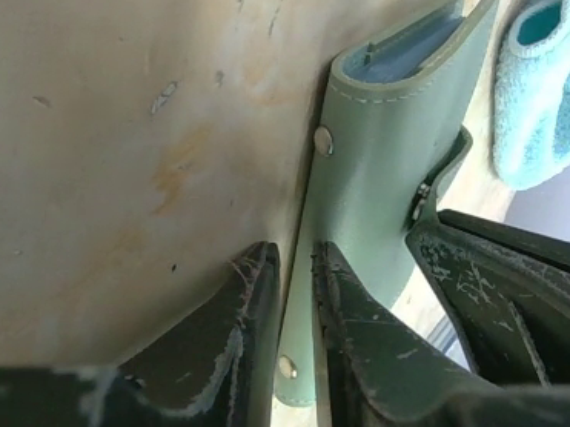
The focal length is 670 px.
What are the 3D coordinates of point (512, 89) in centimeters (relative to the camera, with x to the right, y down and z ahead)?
(9.8, -5.3, 28.1)

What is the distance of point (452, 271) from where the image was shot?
17.9cm

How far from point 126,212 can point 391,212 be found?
87 millimetres

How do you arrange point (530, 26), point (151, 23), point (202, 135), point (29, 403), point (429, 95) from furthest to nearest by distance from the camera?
point (530, 26)
point (429, 95)
point (202, 135)
point (151, 23)
point (29, 403)

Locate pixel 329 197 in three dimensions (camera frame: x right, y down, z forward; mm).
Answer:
(10, -4, 146)

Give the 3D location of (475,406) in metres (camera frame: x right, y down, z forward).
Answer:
(0.010, 0.010, 0.035)

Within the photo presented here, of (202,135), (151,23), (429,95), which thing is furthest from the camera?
(429,95)

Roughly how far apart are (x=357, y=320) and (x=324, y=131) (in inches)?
1.91

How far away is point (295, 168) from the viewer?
146 mm

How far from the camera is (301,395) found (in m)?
0.200

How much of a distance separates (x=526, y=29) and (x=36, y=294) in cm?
23.2

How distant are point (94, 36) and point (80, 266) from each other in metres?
0.035

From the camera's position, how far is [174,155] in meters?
0.104

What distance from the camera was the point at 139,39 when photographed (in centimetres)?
8.4

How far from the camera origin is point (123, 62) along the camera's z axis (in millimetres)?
84

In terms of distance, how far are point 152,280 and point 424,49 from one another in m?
0.083

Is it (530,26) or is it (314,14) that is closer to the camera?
(314,14)

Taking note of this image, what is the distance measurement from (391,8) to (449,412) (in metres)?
0.129

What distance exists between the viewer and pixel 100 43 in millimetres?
79

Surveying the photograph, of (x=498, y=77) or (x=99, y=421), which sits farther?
(x=498, y=77)

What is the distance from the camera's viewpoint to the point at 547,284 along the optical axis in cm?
15.4

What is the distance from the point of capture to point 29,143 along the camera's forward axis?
0.077m

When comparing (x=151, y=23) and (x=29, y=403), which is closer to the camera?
(x=29, y=403)
